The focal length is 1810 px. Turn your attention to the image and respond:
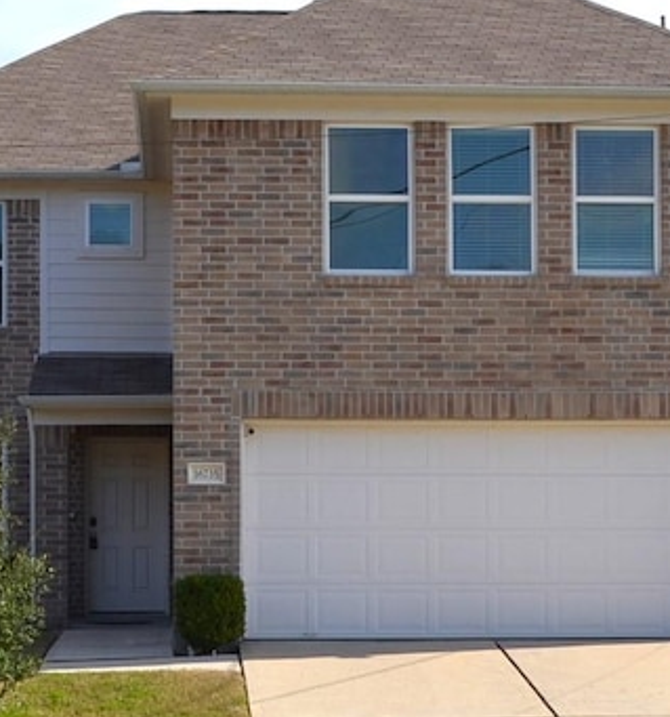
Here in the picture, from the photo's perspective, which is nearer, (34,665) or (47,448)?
(34,665)

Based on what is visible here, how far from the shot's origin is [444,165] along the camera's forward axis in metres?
17.5

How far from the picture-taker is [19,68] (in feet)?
75.6

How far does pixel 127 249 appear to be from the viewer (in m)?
20.3

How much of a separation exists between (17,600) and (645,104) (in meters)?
8.08

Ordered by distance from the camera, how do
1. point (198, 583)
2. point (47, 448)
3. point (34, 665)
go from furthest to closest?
point (47, 448) → point (198, 583) → point (34, 665)

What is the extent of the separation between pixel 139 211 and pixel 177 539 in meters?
4.85

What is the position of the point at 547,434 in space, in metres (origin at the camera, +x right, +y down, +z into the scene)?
(2.05, 0.73, 17.47)

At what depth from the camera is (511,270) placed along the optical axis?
57.4ft

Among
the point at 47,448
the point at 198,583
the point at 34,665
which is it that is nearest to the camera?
the point at 34,665

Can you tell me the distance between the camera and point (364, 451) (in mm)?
17353

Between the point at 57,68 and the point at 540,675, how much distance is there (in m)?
11.3

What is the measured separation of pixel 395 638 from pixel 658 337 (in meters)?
3.84

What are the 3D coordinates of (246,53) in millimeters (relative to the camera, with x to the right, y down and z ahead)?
(-855, -2947, 17659)

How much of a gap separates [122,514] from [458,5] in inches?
270

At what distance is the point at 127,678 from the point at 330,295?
4.24 meters

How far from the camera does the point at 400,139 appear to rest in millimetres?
17543

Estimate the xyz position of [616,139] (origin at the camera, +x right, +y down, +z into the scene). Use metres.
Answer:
(2.74, -2.12, 17.69)

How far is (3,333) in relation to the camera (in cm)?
2025

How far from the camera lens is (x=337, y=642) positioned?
17.0 metres

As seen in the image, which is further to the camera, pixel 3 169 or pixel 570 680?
pixel 3 169

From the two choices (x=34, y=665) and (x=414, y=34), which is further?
(x=414, y=34)

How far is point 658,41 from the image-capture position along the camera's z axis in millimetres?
18429
